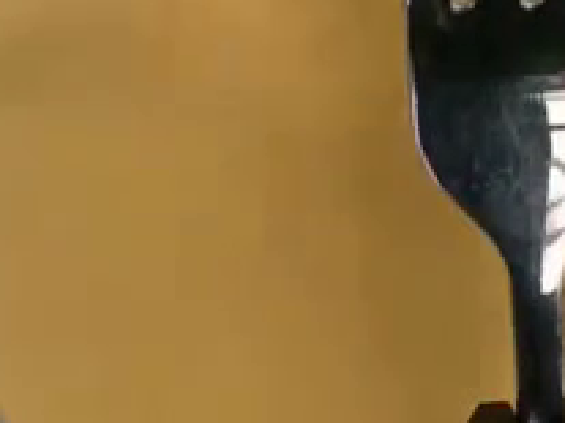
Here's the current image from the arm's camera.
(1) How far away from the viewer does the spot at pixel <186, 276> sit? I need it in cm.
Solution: 11.5 cm
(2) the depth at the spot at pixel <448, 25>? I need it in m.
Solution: 0.100 m
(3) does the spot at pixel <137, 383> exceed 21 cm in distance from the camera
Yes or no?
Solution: no
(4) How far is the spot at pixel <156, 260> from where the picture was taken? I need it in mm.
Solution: 115 mm
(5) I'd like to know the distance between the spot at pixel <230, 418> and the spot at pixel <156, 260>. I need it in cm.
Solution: 2.4 cm
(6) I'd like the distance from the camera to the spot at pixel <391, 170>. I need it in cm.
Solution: 11.7 cm
